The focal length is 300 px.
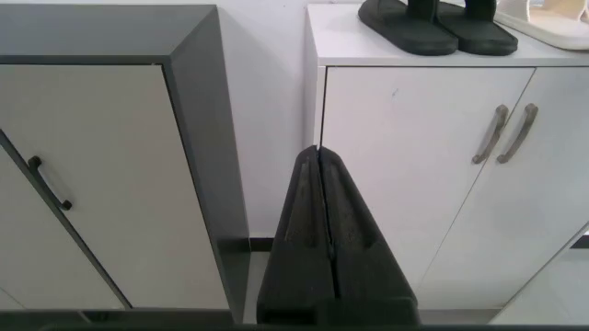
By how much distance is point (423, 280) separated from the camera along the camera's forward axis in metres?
0.585

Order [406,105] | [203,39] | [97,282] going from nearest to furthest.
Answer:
[406,105] < [203,39] < [97,282]

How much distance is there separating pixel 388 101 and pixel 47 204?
0.503 m

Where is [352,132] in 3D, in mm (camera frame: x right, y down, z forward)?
(73, -45, 371)

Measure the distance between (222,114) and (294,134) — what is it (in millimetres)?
174

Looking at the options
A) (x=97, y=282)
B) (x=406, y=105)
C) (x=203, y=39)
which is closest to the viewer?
(x=406, y=105)

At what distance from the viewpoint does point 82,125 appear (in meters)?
0.364

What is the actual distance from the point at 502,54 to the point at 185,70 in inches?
14.00

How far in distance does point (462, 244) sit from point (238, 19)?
54.9cm

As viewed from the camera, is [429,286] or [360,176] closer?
[360,176]

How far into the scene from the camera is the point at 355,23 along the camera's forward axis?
0.406 m

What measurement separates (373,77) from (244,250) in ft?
1.969

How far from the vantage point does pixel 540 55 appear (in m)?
0.315

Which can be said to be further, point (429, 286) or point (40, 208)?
point (429, 286)

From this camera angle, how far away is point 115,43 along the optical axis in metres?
0.346

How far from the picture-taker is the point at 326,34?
1.211ft

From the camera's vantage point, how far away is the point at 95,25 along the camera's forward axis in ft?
1.325

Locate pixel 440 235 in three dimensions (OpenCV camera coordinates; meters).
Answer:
(0.245, 0.112, 0.500)

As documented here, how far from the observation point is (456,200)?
0.449 metres

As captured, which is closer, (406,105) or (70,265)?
(406,105)

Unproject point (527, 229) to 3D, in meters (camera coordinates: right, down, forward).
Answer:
(0.391, 0.101, 0.498)

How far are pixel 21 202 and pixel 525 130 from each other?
691mm

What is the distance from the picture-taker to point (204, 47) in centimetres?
44.8
